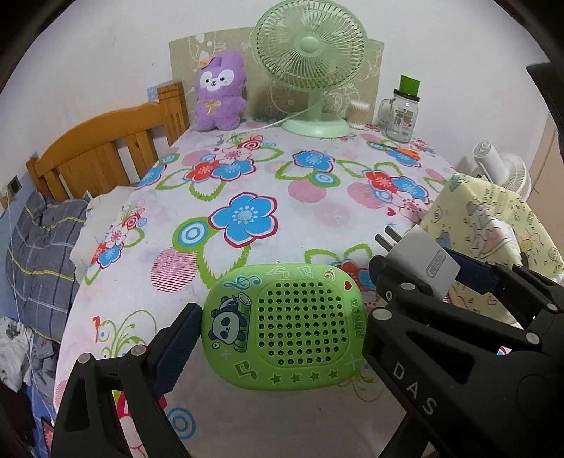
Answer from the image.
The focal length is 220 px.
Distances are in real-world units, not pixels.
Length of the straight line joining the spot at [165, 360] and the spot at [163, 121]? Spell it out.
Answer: sixty-six centimetres
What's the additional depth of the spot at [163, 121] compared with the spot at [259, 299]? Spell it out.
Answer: thirty-seven centimetres
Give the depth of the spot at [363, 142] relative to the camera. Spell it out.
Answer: forty-four centimetres
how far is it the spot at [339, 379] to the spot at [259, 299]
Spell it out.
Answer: six centimetres
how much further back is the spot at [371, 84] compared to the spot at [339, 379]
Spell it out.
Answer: thirty-seven centimetres
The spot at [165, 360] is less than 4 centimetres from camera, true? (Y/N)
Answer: N
